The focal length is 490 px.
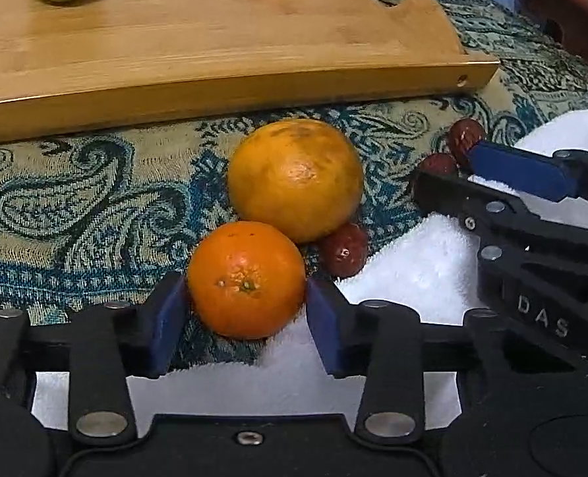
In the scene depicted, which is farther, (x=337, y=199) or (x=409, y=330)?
(x=337, y=199)

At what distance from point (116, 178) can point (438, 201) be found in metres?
0.140

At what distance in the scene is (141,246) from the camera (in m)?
0.188

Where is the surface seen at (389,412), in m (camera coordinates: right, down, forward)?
(0.014, 0.026, 0.070)

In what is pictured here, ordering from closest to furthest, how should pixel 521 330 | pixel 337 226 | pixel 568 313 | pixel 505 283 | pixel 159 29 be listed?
pixel 521 330, pixel 568 313, pixel 505 283, pixel 337 226, pixel 159 29

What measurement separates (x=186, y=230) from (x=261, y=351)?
2.39 inches

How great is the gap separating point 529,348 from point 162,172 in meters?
0.169

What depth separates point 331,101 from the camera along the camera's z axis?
0.257m

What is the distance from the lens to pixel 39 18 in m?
0.259

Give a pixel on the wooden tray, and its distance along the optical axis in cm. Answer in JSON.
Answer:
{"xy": [146, 96], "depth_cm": 20.6}

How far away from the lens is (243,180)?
0.595ft

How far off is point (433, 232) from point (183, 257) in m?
0.102

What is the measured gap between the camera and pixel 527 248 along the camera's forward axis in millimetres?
154

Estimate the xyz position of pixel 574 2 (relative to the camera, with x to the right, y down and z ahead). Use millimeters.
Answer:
(421, -321, 572)

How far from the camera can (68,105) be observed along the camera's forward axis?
193 millimetres

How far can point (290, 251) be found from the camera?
0.154m

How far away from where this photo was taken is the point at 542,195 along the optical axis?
0.648ft

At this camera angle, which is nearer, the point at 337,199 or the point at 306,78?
the point at 337,199
